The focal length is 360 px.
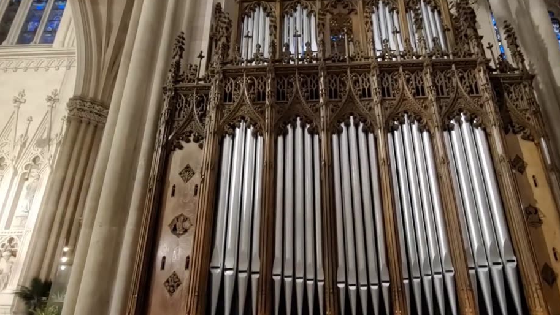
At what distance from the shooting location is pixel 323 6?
6.38 m

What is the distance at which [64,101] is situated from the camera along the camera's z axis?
14726 mm

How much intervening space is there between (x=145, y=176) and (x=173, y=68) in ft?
4.99

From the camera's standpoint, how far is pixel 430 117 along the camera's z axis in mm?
4547

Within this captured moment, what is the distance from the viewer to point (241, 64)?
205 inches

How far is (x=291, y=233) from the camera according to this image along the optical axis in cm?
408

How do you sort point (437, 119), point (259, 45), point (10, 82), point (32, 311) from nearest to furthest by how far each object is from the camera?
point (437, 119) → point (259, 45) → point (32, 311) → point (10, 82)

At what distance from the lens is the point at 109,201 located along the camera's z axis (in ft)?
15.1

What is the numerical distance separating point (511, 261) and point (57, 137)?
594 inches

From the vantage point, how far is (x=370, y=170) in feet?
14.4

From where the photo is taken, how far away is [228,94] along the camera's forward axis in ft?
16.5

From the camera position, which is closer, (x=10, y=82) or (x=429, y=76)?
(x=429, y=76)

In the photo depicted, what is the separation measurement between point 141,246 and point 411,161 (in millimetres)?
3330

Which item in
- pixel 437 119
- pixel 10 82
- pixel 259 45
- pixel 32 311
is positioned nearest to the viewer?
pixel 437 119

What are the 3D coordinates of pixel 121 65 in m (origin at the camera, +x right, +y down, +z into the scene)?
(-2.41, -1.41, 5.86)

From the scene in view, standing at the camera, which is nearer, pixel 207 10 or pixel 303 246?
pixel 303 246

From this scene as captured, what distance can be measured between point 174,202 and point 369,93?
9.54ft

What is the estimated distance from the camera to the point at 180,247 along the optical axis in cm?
427

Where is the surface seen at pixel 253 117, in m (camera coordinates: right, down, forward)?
(-0.34, -0.52, 4.84)

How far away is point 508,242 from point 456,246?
0.59m

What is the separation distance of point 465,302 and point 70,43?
17217mm

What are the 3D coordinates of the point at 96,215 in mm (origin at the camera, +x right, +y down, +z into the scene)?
(-2238, 724, 4641)
